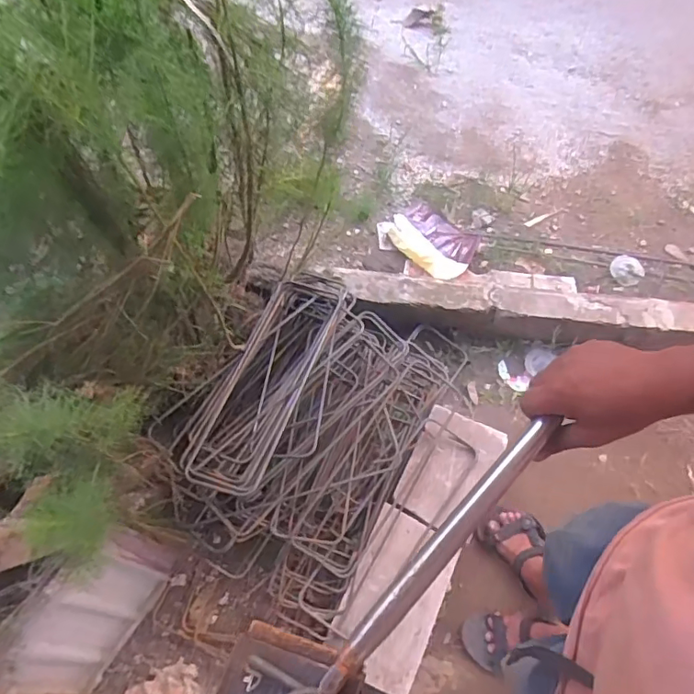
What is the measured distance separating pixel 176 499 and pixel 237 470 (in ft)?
0.413

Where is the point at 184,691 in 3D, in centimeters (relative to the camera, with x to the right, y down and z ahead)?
(-32.8, 70.8, 114.2)

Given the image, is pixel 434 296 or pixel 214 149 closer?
pixel 214 149

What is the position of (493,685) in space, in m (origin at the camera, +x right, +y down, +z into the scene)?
(0.312, 0.717, 1.115)

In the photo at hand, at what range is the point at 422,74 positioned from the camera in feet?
5.113

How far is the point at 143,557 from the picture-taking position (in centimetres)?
112.0

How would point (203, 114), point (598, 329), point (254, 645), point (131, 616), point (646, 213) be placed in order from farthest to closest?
1. point (646, 213)
2. point (598, 329)
3. point (131, 616)
4. point (203, 114)
5. point (254, 645)

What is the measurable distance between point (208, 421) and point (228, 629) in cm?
46.1

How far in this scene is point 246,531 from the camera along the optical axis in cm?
118.4

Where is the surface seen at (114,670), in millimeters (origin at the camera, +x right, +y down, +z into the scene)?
(-470, 663, 1154)

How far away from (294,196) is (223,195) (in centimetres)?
29.2

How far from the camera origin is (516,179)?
155.6cm

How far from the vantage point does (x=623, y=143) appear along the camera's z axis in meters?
1.471

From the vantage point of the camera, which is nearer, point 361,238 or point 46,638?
point 46,638

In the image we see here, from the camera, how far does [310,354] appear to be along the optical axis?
1181mm

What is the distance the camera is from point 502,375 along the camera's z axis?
4.534 feet

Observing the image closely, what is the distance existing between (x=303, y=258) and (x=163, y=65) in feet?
2.057

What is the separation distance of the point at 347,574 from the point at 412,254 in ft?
2.748

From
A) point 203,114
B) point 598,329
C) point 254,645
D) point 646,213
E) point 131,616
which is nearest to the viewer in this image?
point 254,645

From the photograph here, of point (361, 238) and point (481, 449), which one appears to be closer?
point (481, 449)

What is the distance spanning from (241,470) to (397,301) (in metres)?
0.544

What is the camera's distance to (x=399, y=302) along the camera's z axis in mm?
1357

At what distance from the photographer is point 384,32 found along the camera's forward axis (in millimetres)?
1497
